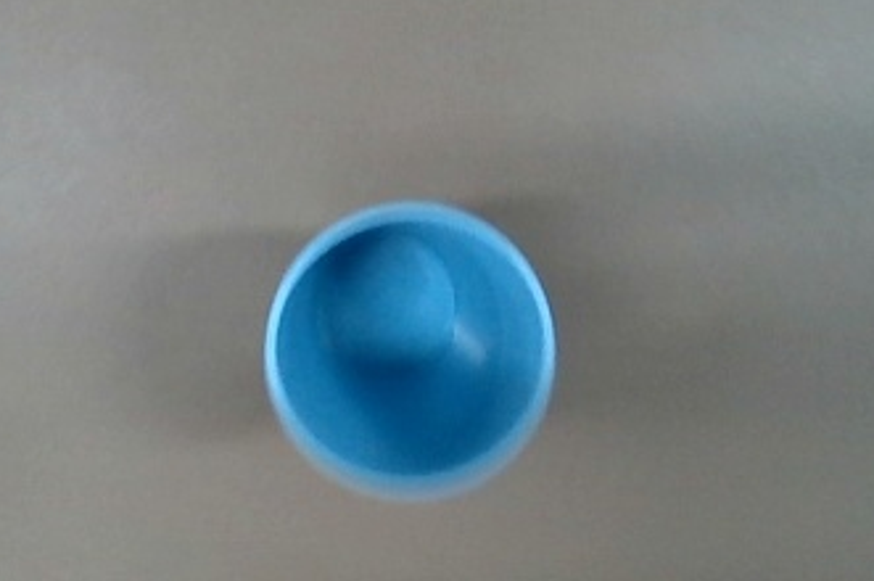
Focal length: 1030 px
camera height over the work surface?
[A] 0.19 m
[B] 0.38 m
[B] 0.38 m

